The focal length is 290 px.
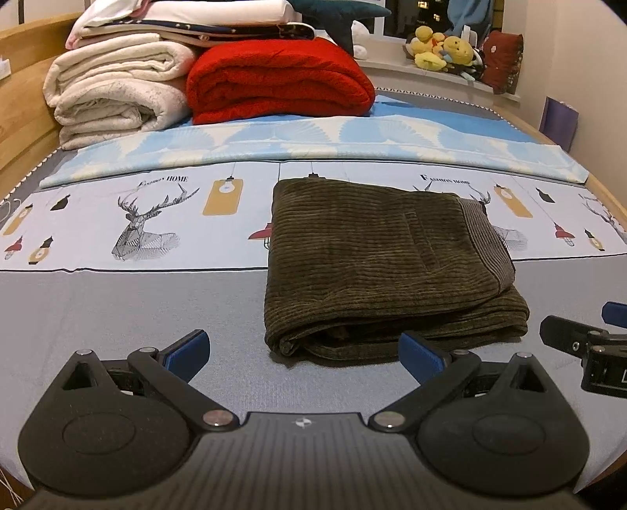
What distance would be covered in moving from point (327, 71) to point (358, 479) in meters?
0.851

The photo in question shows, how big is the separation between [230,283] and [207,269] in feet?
0.141

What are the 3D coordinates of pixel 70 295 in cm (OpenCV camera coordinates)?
(-34.7, 4.9, 32.4)

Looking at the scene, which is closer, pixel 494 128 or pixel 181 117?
pixel 181 117

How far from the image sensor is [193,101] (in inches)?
28.37

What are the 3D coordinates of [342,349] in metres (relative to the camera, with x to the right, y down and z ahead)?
(0.035, 0.083, 0.267)

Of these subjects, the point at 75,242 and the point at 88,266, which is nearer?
the point at 88,266

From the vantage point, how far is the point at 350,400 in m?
0.247

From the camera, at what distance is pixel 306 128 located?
716 mm

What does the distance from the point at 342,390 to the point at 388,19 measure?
7.545 ft

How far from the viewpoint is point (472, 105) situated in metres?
1.128

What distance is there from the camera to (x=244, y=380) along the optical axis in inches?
10.29

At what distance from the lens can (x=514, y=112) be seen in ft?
3.677

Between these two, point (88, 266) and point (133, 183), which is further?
point (133, 183)

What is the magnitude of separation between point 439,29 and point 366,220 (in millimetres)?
2070

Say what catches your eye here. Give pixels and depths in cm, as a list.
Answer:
- pale printed cloth (136, 219): 45.0 cm
- bed (118, 297): 32.7 cm
- pants (375, 267): 29.9 cm

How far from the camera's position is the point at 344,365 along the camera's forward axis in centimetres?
27.3

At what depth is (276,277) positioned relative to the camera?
0.301 meters
